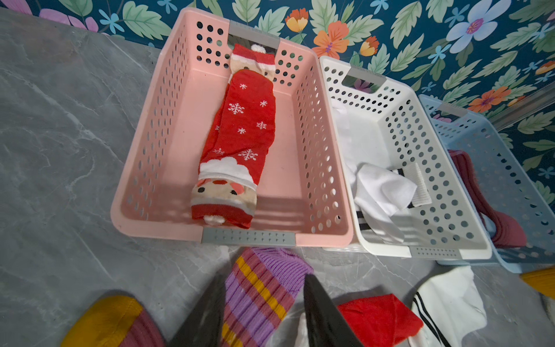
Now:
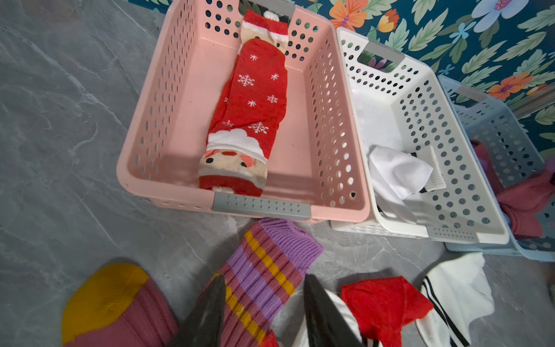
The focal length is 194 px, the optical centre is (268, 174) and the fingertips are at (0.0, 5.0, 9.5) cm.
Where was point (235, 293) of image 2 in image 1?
[227, 321]
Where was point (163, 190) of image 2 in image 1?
[154, 230]
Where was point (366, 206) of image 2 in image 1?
[350, 231]
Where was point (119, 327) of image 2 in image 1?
out of view
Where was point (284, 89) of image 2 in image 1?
[273, 115]
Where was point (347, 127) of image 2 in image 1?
[331, 152]
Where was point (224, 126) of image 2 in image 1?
[215, 154]
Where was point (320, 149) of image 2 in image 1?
[308, 172]
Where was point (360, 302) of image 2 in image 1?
[350, 323]
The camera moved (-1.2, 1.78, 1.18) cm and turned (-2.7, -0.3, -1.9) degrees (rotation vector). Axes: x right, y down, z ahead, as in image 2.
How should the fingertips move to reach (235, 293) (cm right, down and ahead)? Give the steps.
Same point in image 1: (227, 321)
Lens distortion: small, but non-square pixels can throw off triangulation
Estimated depth ≈ 18.2 cm
Right of the camera ≈ -3.1 cm
Down from the camera ≈ 10.5 cm
From the fingertips = (right, down, depth) − fingertips = (-3.1, 10.5, 18.2) − (0.0, 5.0, 9.5) = (-3.1, 5.5, 8.7) cm
Would closing now pinch that exact spot? no
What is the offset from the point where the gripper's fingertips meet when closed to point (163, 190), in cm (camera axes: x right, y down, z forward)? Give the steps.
Same point in image 1: (154, 230)
Lens distortion: small, but non-square pixels can throw off triangulation
Estimated depth ≈ 13.2 cm
Right of the camera = (x − centre x) × depth ÷ focal length = (163 − 268) × 13.2 ÷ 194 = -7.1 cm
Down from the camera = (y − centre y) × depth ÷ focal length = (190 − 174) × 13.2 ÷ 194 = 1.1 cm
From the fingertips = (right, down, depth) − fingertips = (-7.1, 1.1, 13.2) − (0.0, 5.0, 9.5) = (-7.1, -3.9, 3.7) cm
Would closing now pinch that exact spot? no
